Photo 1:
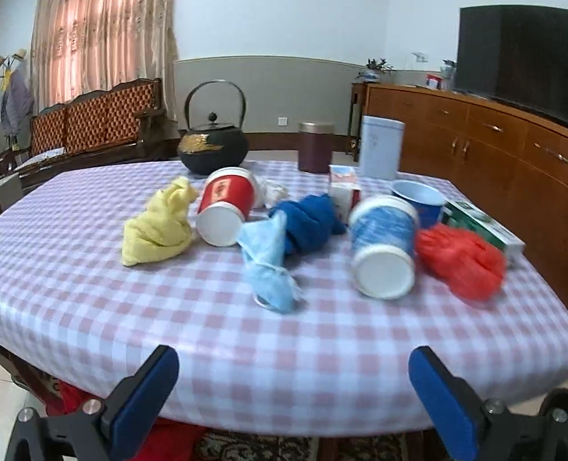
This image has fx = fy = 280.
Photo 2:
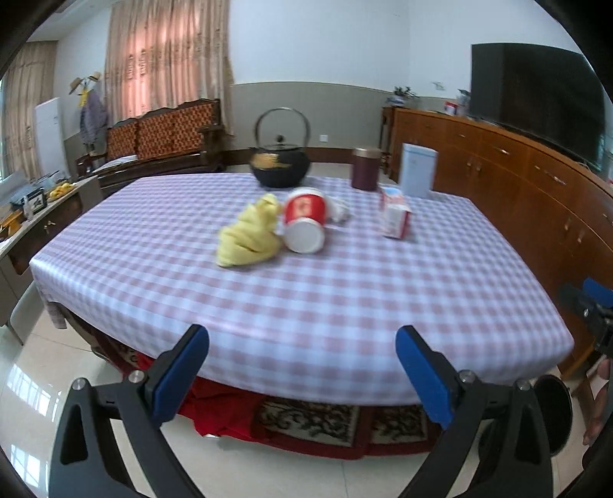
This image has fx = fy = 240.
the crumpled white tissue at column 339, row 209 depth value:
38.2 cm
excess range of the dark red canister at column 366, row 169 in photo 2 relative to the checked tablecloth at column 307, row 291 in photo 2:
24.3 cm
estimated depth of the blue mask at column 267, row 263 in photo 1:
21.3 cm
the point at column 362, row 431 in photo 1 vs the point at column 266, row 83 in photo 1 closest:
The point at column 362, row 431 in photo 1
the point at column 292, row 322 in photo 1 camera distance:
20.1 cm
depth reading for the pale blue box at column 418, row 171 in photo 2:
48.2 cm
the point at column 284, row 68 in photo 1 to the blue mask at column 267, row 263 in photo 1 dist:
263.3 cm
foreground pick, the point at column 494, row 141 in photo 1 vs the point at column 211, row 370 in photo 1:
The point at column 211, row 370 in photo 1
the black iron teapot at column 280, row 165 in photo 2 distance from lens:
47.9 cm
